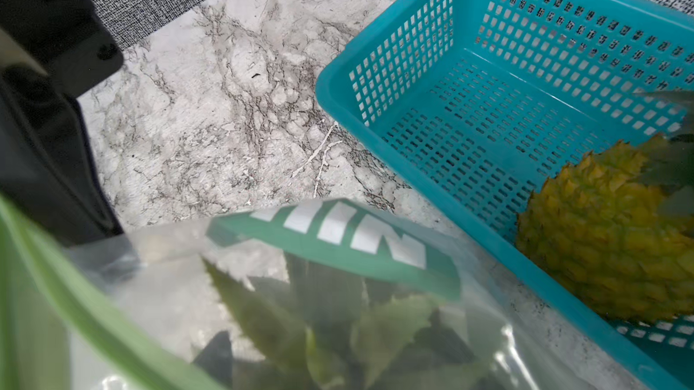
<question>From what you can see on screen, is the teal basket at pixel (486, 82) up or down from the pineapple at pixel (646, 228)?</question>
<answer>up</answer>
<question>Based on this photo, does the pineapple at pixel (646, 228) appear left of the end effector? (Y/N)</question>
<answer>N.</answer>
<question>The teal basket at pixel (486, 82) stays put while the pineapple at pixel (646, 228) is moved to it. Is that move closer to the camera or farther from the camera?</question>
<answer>farther</answer>
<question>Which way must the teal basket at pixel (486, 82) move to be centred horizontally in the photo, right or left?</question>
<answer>left</answer>
